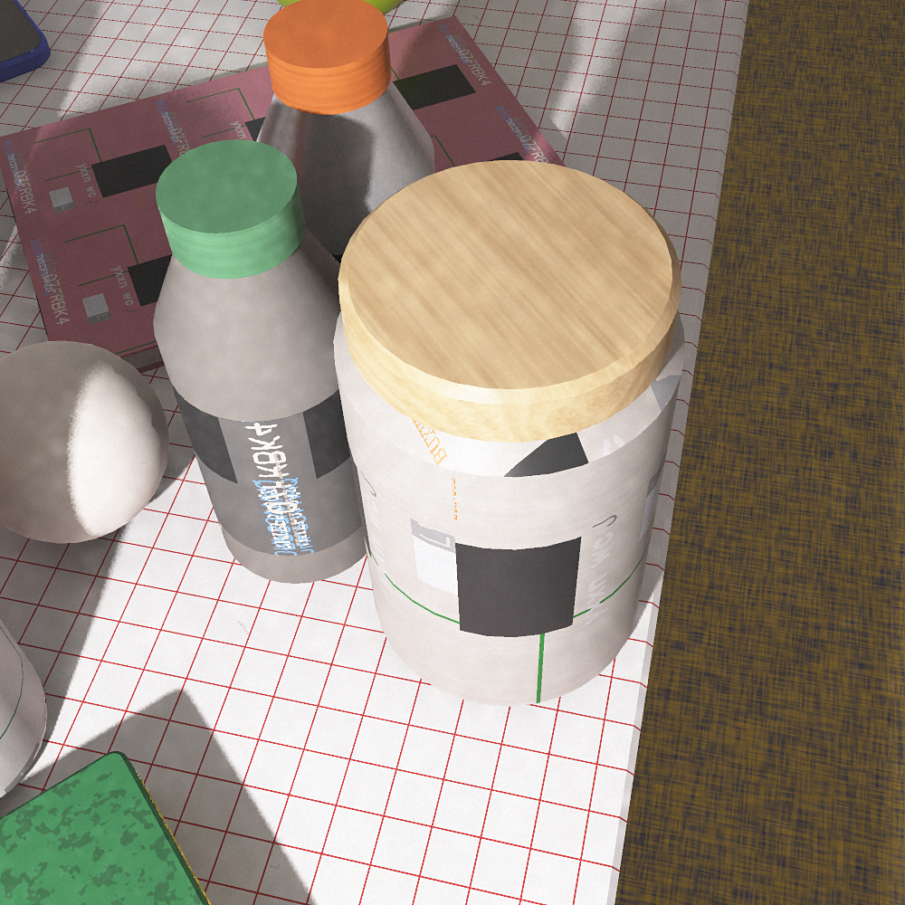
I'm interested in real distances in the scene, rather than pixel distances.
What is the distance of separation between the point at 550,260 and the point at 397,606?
100 mm

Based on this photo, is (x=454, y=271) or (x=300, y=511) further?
(x=300, y=511)

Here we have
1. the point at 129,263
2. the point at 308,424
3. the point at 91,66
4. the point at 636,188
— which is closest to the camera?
the point at 308,424

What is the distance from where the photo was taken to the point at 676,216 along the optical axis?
422mm

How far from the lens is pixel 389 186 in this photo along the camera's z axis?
300 millimetres

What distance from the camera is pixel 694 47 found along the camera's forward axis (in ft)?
1.58

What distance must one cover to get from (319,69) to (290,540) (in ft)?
0.40

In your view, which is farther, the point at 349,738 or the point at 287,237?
the point at 349,738

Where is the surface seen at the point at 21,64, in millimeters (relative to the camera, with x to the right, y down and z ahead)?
(-175, -158, 481)

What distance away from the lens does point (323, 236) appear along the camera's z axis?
1.002 feet

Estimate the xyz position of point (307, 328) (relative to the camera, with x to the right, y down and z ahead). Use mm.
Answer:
(-33, -28, 265)

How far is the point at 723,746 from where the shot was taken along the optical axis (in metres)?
1.04

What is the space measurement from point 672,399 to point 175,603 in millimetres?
164

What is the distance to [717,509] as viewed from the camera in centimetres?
118.9

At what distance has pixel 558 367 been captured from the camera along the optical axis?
0.21 m

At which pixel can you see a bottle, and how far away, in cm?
(258,360), 26.4 cm

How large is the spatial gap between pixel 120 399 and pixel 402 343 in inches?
4.97

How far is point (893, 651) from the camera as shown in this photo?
108.8 cm
